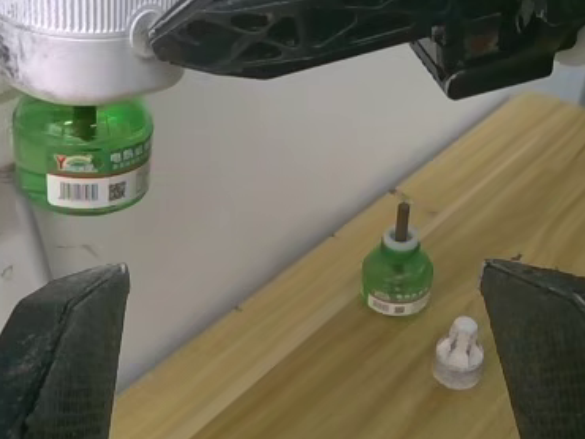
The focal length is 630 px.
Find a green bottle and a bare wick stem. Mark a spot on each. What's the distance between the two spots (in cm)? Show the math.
Green bottle: at (79, 152), depth ≈ 18.4 cm
Bare wick stem: at (402, 221), depth ≈ 38.3 cm
Difference in the image plane ≈ 14.4 cm
Depth difference = 38.3 - 18.4 = 19.9 cm
Distance = √(difference in the image plane² + depth difference²) = √(14.4² + 19.9²) = 24.6 cm
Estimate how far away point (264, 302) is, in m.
0.413
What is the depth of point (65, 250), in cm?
31.9
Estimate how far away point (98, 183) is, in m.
0.190
